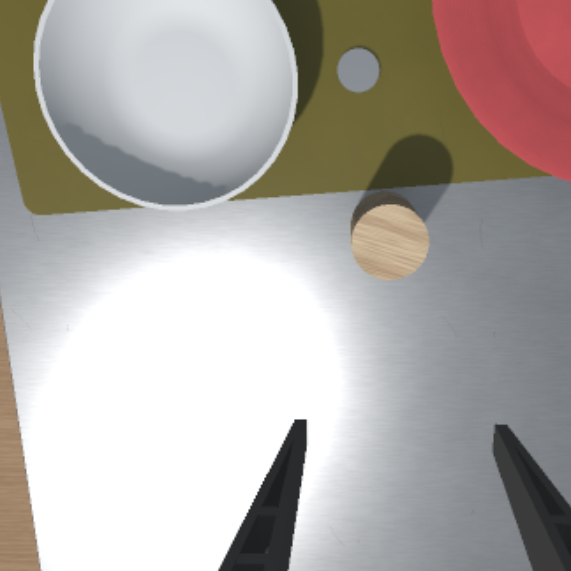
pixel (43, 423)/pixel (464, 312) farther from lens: pixel (43, 423)
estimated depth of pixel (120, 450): 41 centimeters
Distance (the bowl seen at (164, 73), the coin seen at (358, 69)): 12 centimeters
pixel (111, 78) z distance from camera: 32 centimeters
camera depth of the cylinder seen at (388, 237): 29 centimeters
